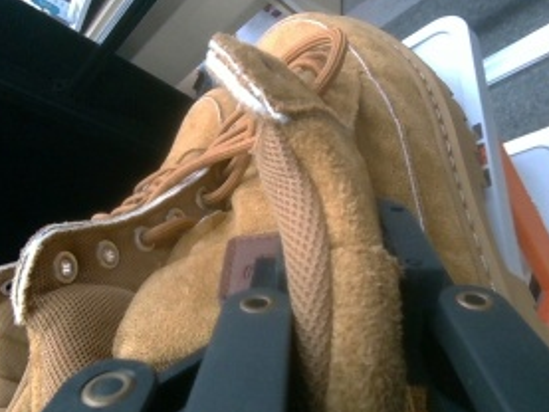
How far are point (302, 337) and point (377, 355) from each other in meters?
0.012

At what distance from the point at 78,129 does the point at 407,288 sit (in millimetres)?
1380

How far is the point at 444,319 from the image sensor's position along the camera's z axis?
6.7cm

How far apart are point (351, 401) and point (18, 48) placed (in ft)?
4.563

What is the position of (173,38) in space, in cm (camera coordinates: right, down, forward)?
(-42.6, -71.2, 185.5)

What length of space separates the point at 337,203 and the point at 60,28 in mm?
1350

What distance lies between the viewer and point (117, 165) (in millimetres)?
1402

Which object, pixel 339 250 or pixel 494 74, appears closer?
pixel 339 250

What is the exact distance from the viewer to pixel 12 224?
1.222m

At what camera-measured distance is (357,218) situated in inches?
3.09

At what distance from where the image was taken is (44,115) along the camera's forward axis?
1.252 metres

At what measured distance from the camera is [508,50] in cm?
112.0

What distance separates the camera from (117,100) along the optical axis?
133.4 centimetres

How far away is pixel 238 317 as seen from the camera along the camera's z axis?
7.1 cm

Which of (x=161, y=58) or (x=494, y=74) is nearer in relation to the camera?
(x=494, y=74)

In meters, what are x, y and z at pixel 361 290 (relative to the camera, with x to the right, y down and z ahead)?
(0.015, 0.014, 0.072)

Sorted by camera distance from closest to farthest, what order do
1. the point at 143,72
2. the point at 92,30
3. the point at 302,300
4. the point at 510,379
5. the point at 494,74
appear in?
the point at 510,379 < the point at 302,300 < the point at 494,74 < the point at 143,72 < the point at 92,30

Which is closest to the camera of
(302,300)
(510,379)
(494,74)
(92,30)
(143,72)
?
(510,379)

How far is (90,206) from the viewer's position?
137.8 centimetres

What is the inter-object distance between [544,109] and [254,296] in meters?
1.169

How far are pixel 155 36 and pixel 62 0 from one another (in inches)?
23.80

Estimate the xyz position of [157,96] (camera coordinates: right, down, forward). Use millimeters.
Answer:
(-361, -342, 1365)

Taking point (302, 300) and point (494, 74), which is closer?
point (302, 300)
